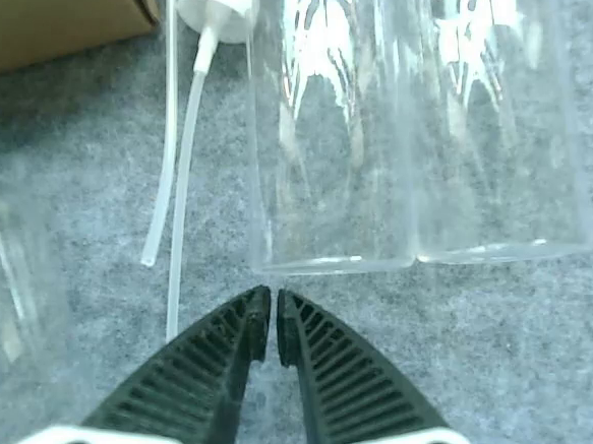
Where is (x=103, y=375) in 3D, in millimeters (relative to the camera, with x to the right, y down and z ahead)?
(-56, 45, 137)

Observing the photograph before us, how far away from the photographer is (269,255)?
139 mm

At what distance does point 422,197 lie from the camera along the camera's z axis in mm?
139

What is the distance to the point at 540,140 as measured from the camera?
140 millimetres

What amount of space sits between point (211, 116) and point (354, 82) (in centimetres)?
4.7

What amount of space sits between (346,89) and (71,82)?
88mm

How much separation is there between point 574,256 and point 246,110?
0.109 m

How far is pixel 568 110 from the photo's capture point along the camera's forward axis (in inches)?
5.57

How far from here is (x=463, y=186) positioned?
13.9 cm

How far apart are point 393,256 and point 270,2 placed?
9.1 centimetres

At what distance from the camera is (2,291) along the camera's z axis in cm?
14.1

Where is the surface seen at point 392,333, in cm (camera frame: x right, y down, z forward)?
(2.8, 3.3, 13.5)

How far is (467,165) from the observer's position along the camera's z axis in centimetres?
14.0

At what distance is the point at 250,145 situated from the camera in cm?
14.4

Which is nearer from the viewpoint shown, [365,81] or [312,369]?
[312,369]

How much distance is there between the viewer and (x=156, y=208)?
14.2 cm

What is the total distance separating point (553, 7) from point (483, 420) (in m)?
0.130

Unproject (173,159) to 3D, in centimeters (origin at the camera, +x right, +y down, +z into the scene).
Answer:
(-3.9, -2.0, 14.4)

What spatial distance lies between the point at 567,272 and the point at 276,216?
88 mm

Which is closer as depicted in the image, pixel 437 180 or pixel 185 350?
pixel 185 350
